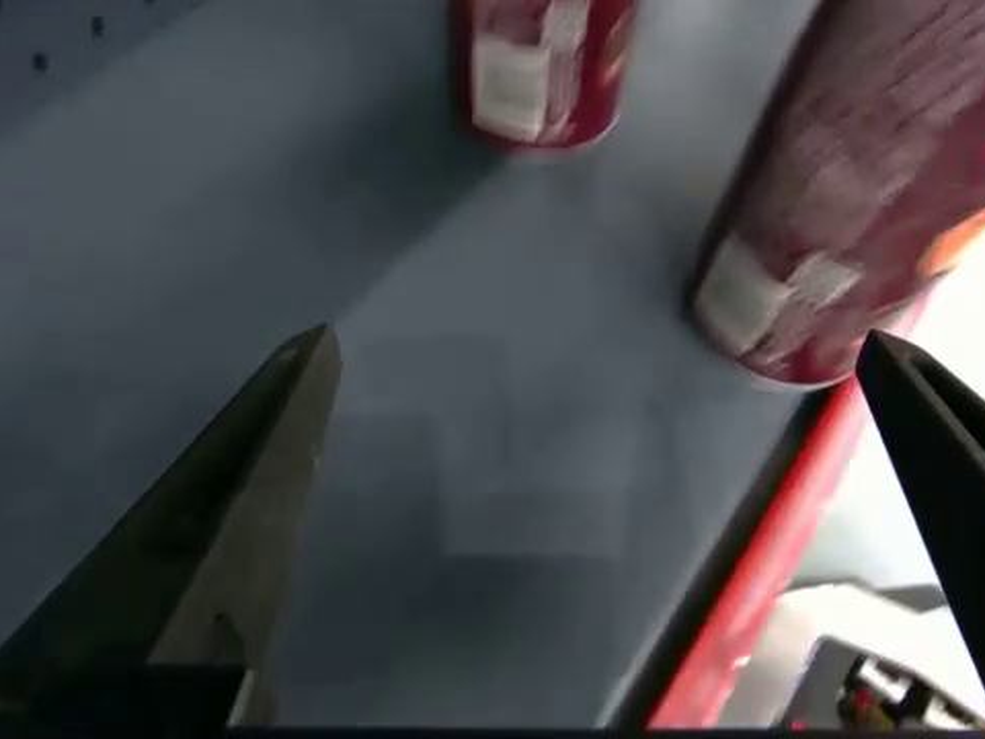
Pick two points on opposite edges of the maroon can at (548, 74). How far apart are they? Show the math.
Actual size ~ 5.6 cm
Edges: (462, 74), (622, 74)
Apparent size = 622 - 462 = 160 px
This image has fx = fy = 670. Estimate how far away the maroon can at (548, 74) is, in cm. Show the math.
Distance from the camera = focal length * actual size / apparent size = 670 * 5.6 / 160 = 23.4 cm
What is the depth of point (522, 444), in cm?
20.1
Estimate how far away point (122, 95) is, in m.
0.256
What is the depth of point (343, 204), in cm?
23.9
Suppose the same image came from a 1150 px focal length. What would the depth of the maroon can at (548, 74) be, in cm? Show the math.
Distance from the camera = focal length * actual size / apparent size = 1150 * 5.6 / 160 = 40.2 cm
